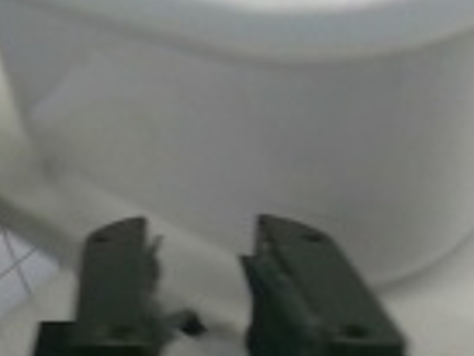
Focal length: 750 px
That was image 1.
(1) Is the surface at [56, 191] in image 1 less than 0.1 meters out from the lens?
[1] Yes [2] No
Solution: 2
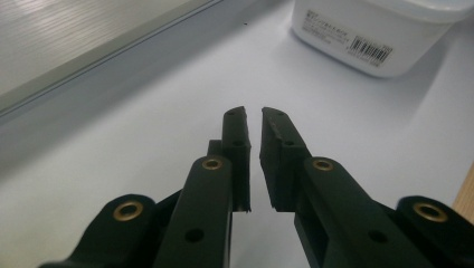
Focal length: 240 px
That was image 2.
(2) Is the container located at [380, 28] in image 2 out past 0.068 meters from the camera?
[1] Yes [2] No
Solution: 1
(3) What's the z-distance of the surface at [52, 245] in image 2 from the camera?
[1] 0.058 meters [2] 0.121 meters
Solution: 2
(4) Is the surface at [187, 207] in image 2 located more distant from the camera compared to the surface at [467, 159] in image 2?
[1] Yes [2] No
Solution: 2
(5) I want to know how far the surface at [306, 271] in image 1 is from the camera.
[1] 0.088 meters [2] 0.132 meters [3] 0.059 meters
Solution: 1
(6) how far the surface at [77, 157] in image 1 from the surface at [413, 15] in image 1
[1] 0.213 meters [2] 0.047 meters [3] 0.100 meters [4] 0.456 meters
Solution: 3
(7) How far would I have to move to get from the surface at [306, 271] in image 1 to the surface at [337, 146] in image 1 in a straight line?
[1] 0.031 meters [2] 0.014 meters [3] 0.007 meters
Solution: 1
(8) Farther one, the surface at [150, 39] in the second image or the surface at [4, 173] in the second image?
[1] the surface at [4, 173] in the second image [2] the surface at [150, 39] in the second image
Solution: 2
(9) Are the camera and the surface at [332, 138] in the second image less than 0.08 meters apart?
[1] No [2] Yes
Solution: 1
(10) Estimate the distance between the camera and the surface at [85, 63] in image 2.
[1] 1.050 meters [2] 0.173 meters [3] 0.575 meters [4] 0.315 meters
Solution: 2
